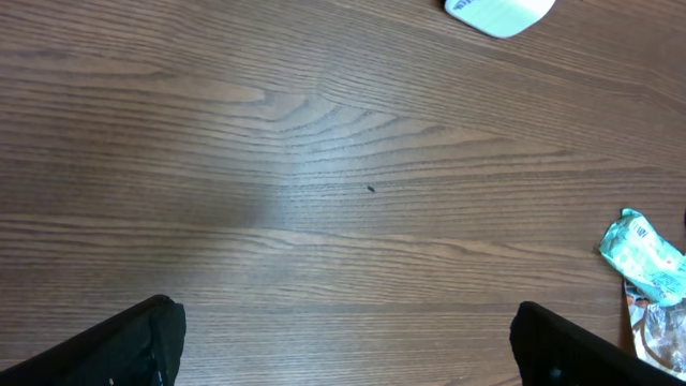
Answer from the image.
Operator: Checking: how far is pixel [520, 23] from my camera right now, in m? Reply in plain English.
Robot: The distance between the lens and pixel [520, 23] is 0.339 m.
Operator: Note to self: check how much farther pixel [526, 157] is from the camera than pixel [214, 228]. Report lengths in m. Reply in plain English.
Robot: The distance from the camera to pixel [526, 157] exceeds that to pixel [214, 228] by 0.103 m.
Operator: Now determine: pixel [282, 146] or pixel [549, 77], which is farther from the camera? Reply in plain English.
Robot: Between pixel [282, 146] and pixel [549, 77], the one lying at greater depth is pixel [549, 77].
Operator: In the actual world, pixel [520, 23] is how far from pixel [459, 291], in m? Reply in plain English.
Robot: Pixel [520, 23] and pixel [459, 291] sit about 0.285 m from each other.
